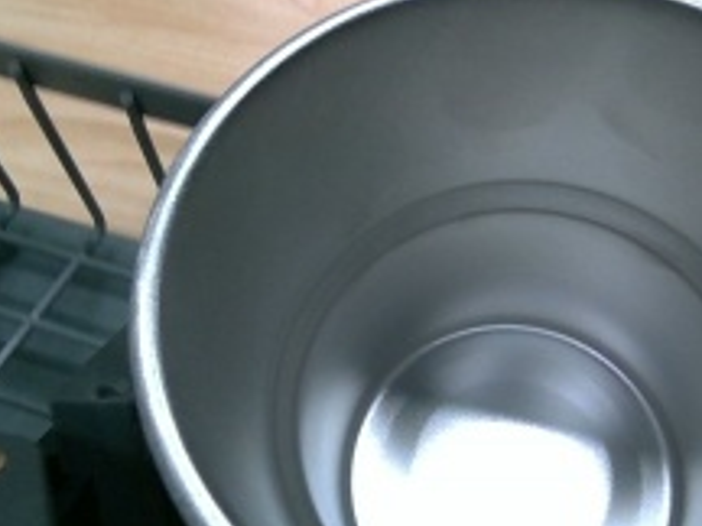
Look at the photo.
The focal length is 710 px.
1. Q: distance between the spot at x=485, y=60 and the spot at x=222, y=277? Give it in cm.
3.6
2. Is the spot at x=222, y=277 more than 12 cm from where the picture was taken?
no
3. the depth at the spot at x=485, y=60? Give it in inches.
3.0
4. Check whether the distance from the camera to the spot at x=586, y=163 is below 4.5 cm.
no
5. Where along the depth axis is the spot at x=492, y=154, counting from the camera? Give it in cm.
8.5
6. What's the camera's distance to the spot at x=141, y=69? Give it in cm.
32.0
